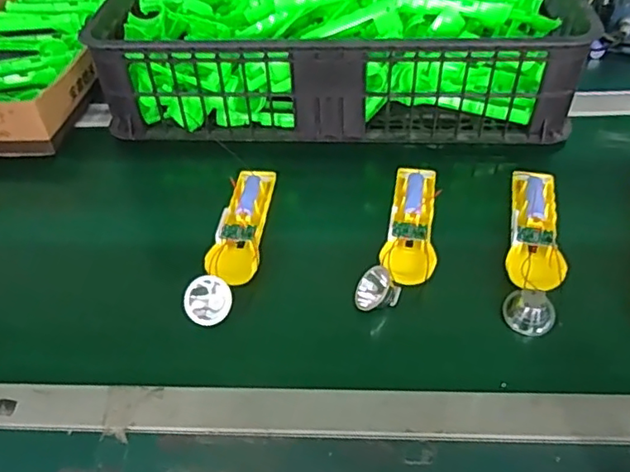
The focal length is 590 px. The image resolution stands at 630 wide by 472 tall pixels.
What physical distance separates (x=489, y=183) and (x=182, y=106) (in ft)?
1.310

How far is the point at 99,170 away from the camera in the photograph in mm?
789

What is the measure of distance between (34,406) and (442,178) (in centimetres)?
54.5

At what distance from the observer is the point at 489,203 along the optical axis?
2.484ft

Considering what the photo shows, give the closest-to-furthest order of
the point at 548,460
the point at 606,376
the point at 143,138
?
the point at 548,460 → the point at 606,376 → the point at 143,138

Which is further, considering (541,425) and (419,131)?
(419,131)

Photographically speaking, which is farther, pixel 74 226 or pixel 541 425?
pixel 74 226

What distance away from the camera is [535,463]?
0.443 m

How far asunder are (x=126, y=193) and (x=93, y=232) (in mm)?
69

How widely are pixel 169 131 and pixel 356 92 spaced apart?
24.6cm

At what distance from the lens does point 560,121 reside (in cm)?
69.9

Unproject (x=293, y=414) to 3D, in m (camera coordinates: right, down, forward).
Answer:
(-0.017, 0.144, 0.474)

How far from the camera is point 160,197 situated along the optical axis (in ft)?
2.638

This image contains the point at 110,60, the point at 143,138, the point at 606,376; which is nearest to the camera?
the point at 606,376

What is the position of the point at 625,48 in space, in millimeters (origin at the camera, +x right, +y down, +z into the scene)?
(424, -257, 817)

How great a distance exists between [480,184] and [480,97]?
0.410 feet

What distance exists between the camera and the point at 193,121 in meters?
0.735

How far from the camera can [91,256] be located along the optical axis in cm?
79.1

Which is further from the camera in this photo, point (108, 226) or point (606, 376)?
point (108, 226)

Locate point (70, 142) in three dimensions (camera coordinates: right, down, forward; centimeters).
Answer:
(-32.8, -12.5, 77.8)

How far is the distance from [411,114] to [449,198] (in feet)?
0.410

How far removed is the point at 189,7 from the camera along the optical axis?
0.773 metres

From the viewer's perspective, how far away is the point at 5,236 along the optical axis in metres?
0.751
